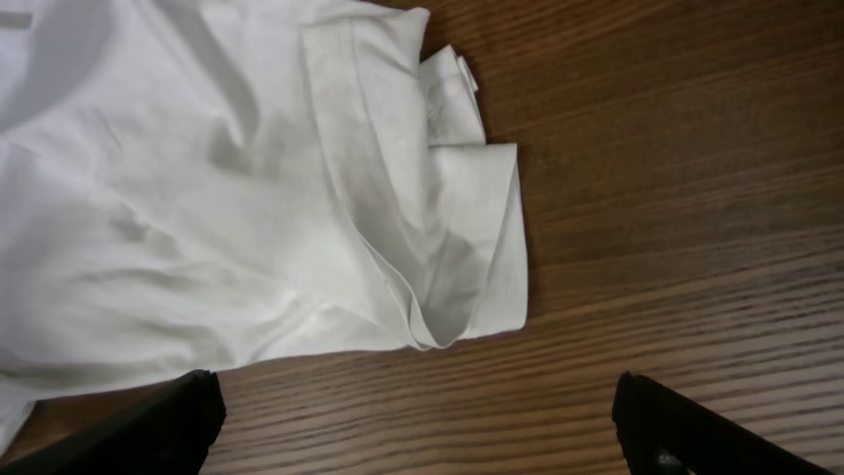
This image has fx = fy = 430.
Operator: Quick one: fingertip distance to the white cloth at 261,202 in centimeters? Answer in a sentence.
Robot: The Euclidean distance from the gripper fingertips to the white cloth at 261,202 is 16.9 cm.
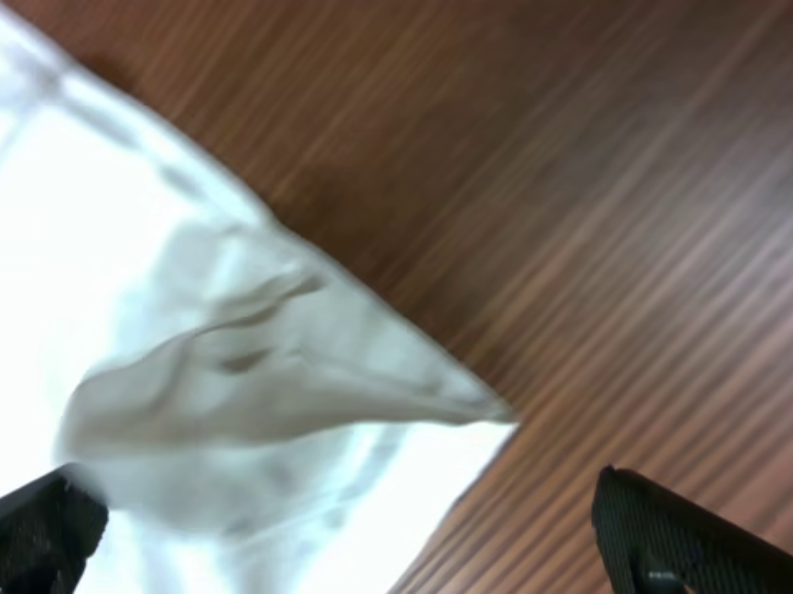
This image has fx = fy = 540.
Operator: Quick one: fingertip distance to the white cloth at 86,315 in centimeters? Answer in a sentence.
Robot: The Euclidean distance from the gripper fingertips to the white cloth at 86,315 is 12.9 cm.
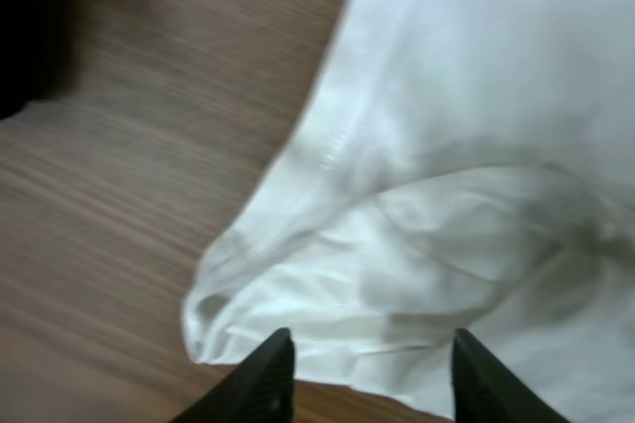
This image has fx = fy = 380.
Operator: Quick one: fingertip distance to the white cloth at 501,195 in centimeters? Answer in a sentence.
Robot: The Euclidean distance from the gripper fingertips to the white cloth at 501,195 is 7.6 cm.
